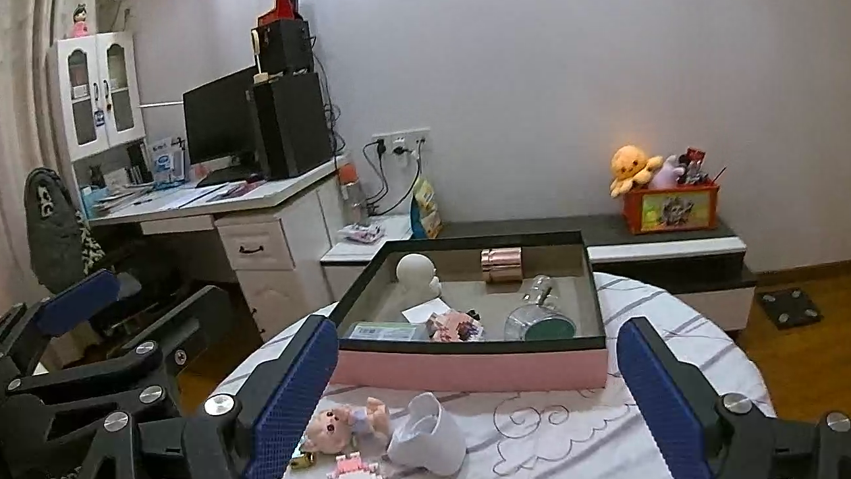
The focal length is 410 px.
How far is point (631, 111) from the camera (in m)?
1.344
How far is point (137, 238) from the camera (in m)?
1.367
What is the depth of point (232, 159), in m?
1.620
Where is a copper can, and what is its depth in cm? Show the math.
Location: (500, 263)
Edge pixels: (481, 265), (522, 265)
Span in pixels = 522 − 481 = 41 px
Actual span ≈ 5.1 cm
Depth = focal length × actual span / span in pixels = 410 × 5.1 / 41 = 51.0 cm
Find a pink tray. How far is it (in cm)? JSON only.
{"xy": [470, 369], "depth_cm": 33.5}
